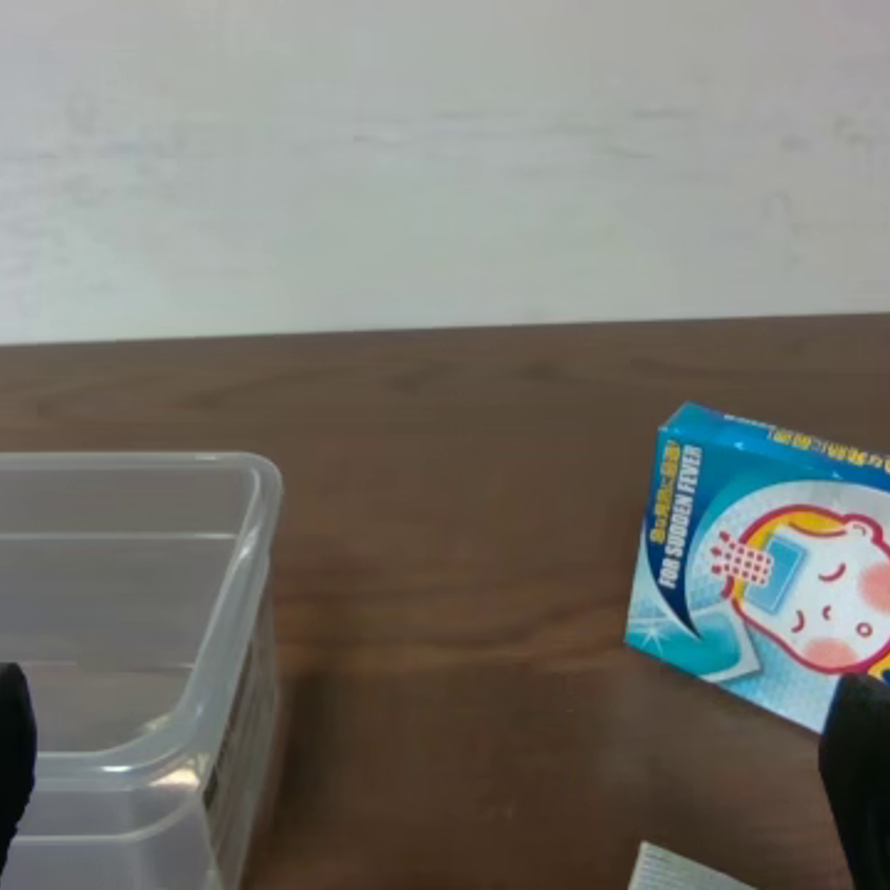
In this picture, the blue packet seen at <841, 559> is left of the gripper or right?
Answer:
Should be right.
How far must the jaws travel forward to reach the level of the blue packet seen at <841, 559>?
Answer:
Estimated 151 mm.
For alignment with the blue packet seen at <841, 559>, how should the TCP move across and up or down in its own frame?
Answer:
Go 135 mm right and 73 mm down.
